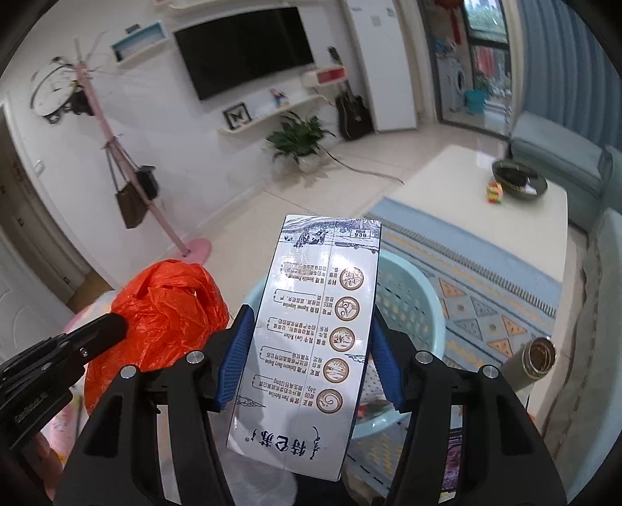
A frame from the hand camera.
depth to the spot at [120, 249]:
53.3 inches
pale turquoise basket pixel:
[412, 311]
